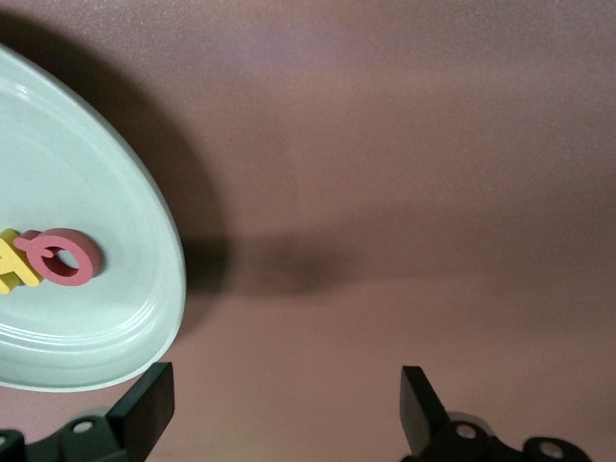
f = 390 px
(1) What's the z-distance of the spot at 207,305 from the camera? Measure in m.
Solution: 0.224 m.
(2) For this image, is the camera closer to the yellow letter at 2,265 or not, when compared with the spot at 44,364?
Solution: Yes.
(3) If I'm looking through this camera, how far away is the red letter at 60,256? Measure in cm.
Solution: 20.1 cm.
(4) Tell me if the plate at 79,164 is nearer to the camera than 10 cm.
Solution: No.
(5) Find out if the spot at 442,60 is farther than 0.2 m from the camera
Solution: No.
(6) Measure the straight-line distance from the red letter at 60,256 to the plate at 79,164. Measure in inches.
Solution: 2.2 in.
